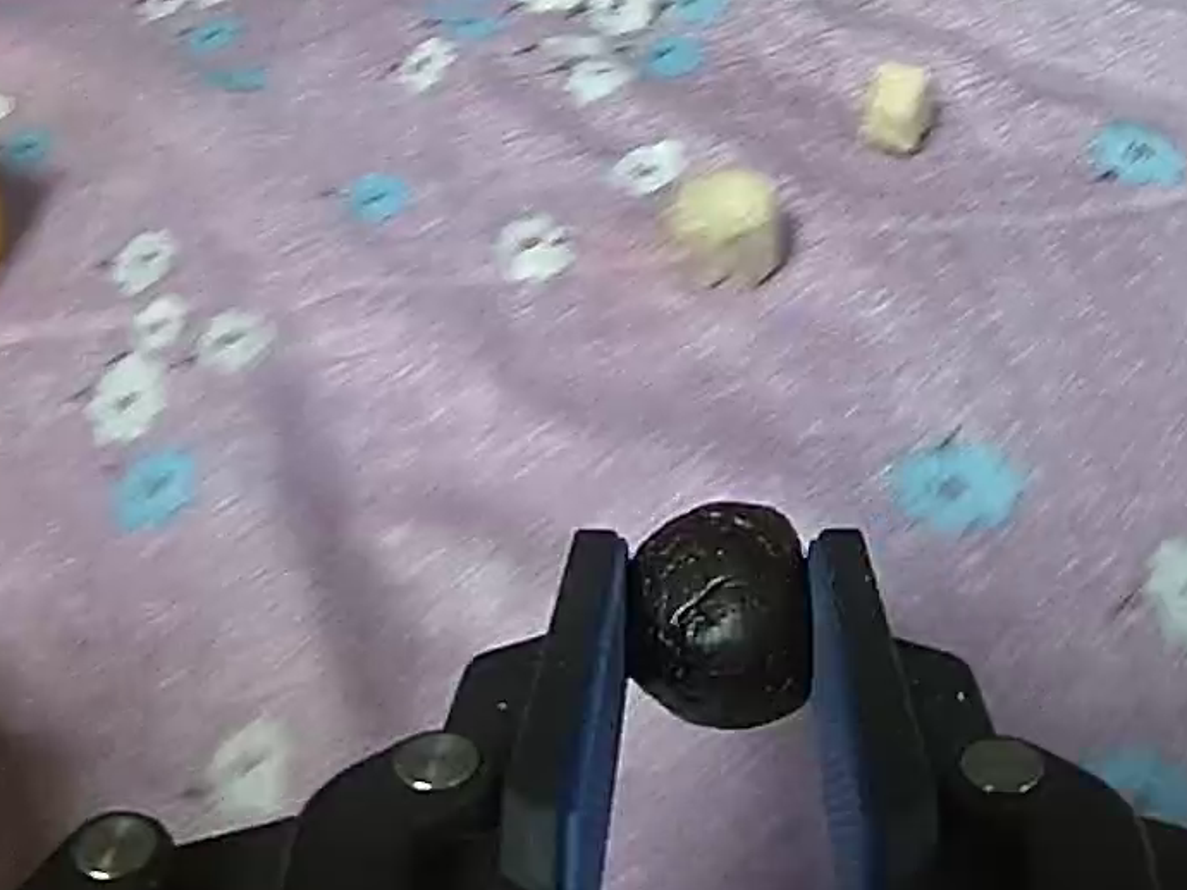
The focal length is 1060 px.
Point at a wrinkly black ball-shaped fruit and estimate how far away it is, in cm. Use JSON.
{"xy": [721, 618], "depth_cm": 10.6}
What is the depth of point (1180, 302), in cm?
21.0
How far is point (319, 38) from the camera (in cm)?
31.2
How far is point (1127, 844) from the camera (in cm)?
6.3
